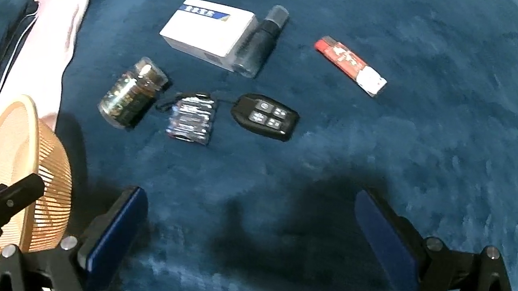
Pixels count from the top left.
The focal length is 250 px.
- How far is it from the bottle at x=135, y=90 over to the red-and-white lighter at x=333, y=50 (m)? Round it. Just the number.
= 0.22
